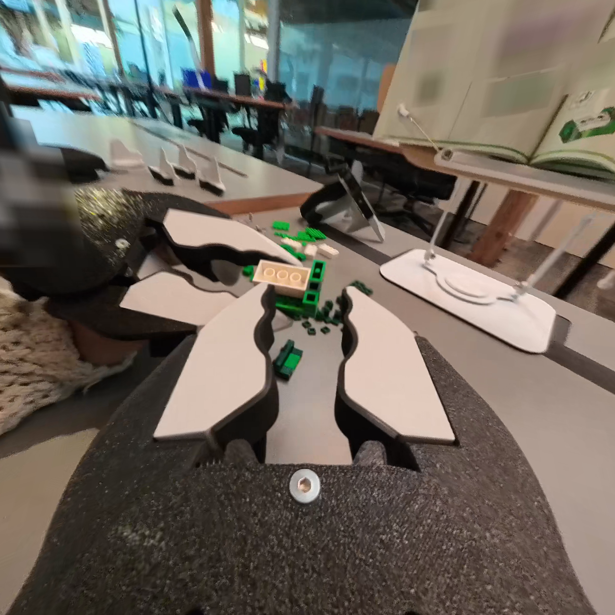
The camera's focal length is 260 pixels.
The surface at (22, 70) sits 208.4 cm from the camera.
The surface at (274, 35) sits 434.8 cm from the camera.
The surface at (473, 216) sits 322.3 cm from the camera.
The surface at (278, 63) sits 460.3 cm from the camera.
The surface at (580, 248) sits 269.4 cm from the camera.
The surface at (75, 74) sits 404.0 cm from the camera.
